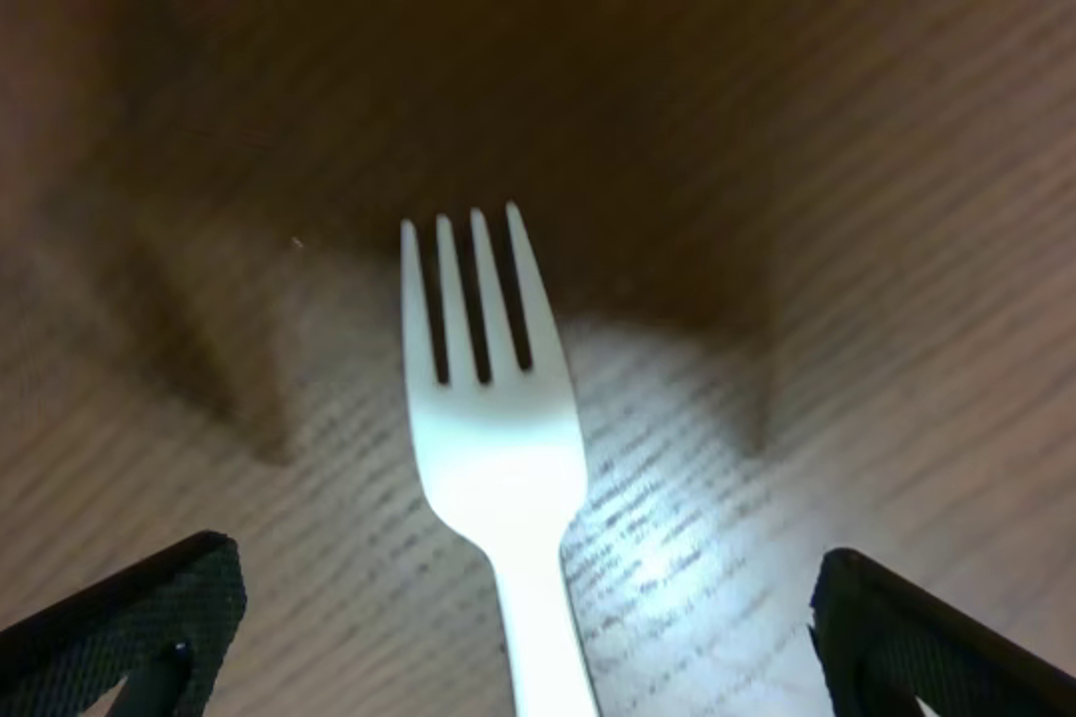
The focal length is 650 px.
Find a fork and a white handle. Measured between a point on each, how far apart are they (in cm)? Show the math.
Fork: pixel (499, 449), depth ~ 9.6 cm
White handle: pixel (548, 664), depth ~ 12.4 cm
Difference in the image plane ~ 4.6 cm
Depth difference = 12.4 - 9.6 = 2.8 cm
Straight-line distance = sqrt(difference in the image plane**2 + depth difference**2) = sqrt(4.6**2 + 2.8**2) = 5.4 cm
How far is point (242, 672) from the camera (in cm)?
12.7
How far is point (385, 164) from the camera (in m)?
0.092
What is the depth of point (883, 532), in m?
0.115
